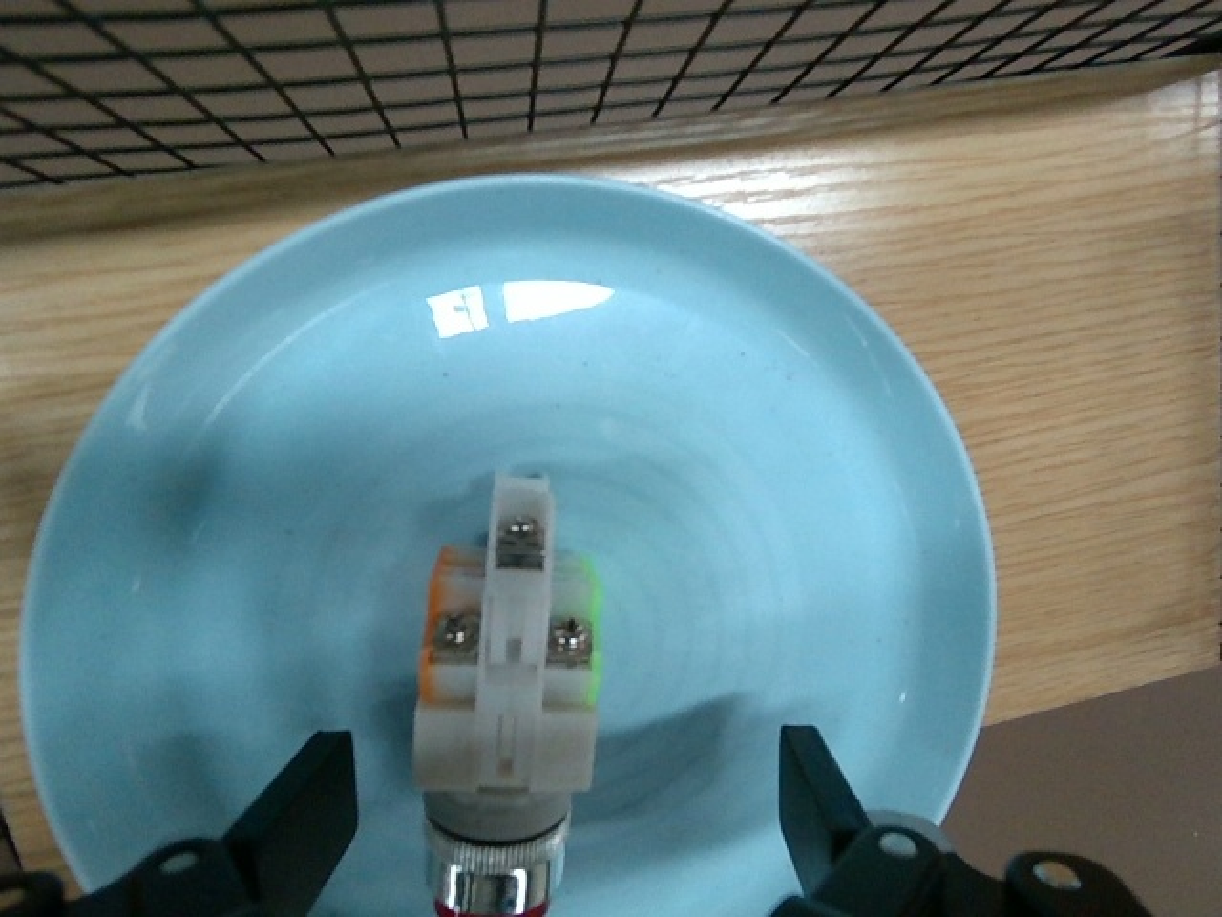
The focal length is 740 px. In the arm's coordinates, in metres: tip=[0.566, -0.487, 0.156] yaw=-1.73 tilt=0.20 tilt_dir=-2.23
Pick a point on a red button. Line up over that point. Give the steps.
Red button: pixel (508, 671)
Spot straight below the gripper: (570, 746)
Error right in the image ≈ -0.013 m
Error up in the image ≈ 0.036 m
Image right, in the arm's axes = (cos(yaw), sin(yaw)) = (cos(-1.73), sin(-1.73)) = (-0.159, -0.987)
Image up, in the arm's axes = (-sin(yaw), cos(yaw)) = (0.987, -0.159)
Move = error right × image right + error up × image up = -0.013 × (-0.159, -0.987) + 0.036 × (0.987, -0.159) = (0.038, 0.007) m
Target = tip + move = (0.566, -0.487) + (0.038, 0.007) = (0.604, -0.480) m
Distance to move = √(0.038² + 0.007²) = 0.039 m
Lined up before the move (within 0.02 m)? 0.039 ≥ 0.02, so no
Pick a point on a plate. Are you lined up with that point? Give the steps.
Plate: pixel (802, 457)
Spot straight below the gripper: (570, 746)
Error right in the image ≈ 0.052 m
Error up in the image ≈ 0.063 m
Image right, in the arm's axes = (cos(yaw), sin(yaw)) = (cos(-1.73), sin(-1.73)) = (-0.159, -0.987)
Image up, in the arm's axes = (-sin(yaw), cos(yaw)) = (0.987, -0.159)
Move = error right × image right + error up × image up = 0.052 × (-0.159, -0.987) + 0.063 × (0.987, -0.159) = (0.054, -0.061) m
Target = tip + move = (0.566, -0.487) + (0.054, -0.061) = (0.620, -0.548) m
Distance to move = √(0.054² + (-0.061)²) = 0.081 m
Lined up (within 0.02 m)? 0.081 ≥ 0.02, so no
